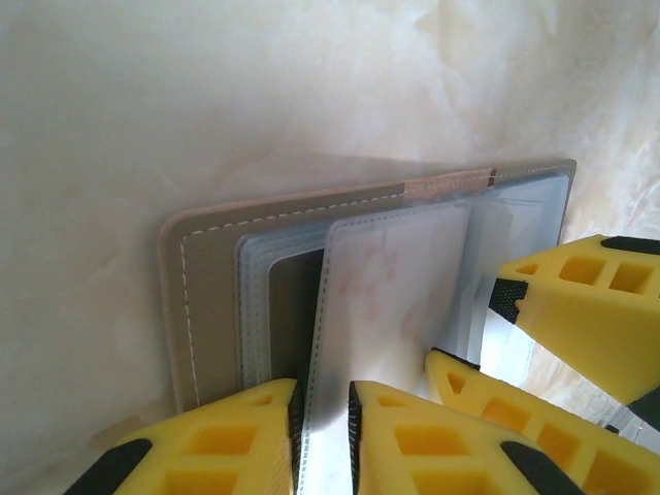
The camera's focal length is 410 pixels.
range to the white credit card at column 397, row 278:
10.8 cm
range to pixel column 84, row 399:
7.2 cm
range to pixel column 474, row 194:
12.4 cm
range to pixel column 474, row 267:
13.2 cm
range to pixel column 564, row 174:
15.6 cm
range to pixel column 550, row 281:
12.2 cm
